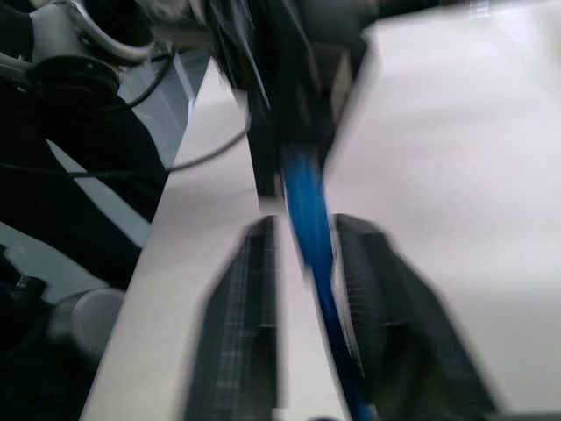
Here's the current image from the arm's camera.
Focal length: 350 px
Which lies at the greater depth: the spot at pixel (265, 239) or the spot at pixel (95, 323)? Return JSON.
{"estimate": "spot at pixel (95, 323)"}
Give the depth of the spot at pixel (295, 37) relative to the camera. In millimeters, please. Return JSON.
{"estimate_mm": 89}
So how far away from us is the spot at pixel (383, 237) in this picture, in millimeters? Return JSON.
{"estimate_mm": 83}
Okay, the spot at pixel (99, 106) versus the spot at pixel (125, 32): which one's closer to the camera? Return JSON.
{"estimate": "spot at pixel (125, 32)"}
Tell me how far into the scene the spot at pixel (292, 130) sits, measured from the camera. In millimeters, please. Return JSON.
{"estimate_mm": 97}
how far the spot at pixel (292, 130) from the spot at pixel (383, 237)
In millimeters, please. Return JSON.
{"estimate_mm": 39}
